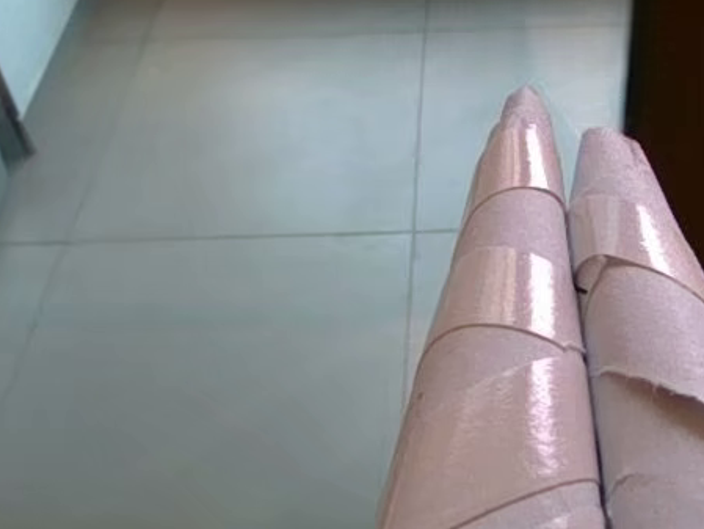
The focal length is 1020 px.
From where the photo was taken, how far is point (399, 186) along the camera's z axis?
0.724 meters

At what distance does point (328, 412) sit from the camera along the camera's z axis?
0.899 m

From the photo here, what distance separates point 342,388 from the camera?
876mm

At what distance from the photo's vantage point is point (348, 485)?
3.217 ft

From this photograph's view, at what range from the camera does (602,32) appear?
592 mm

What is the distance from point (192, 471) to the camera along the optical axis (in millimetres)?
1000
